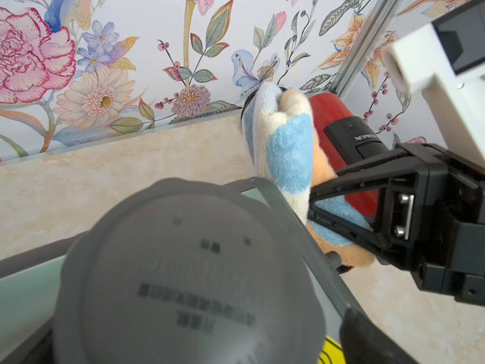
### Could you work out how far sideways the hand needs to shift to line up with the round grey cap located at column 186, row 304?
Looks like 0.005 m to the left.

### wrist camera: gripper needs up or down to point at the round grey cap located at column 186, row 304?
Up.

